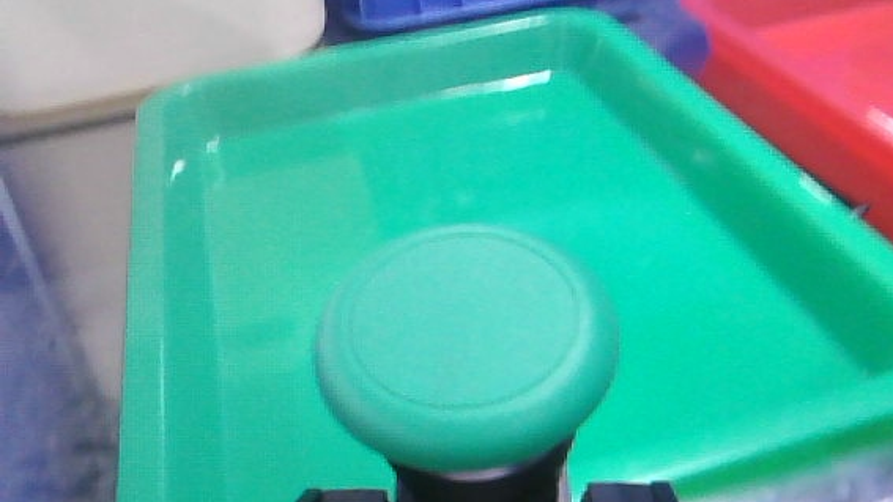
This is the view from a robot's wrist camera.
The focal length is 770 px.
1. Suppose someone pokes the green tray seen at column 778, row 329 so it slides left in the picture; does it go toward the centre or away from the centre of the frame?
toward the centre
2. Taking min over x of the image's centre point and the red tray seen at column 879, row 92, which would be picked, the centre or the object?
the centre
3. If a grasp were aimed at the exact centre of this view, on which side of the gripper would the red tray seen at column 879, row 92 be, left or right?
right
